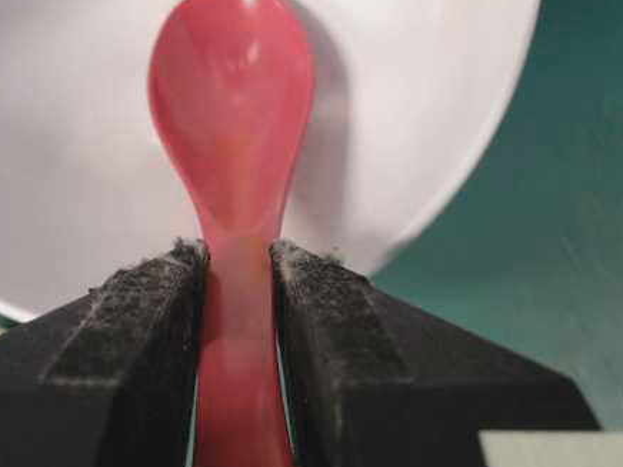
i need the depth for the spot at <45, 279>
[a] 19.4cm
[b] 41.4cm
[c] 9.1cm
[a] 19.4cm
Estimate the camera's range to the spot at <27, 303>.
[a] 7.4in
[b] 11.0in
[a] 7.4in
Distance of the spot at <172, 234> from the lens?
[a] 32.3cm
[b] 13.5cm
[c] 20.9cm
[c] 20.9cm
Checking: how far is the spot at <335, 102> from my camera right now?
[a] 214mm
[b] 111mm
[a] 214mm
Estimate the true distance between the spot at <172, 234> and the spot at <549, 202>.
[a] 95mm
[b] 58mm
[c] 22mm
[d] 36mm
[a] 95mm
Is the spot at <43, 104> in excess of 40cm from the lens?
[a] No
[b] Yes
[a] No
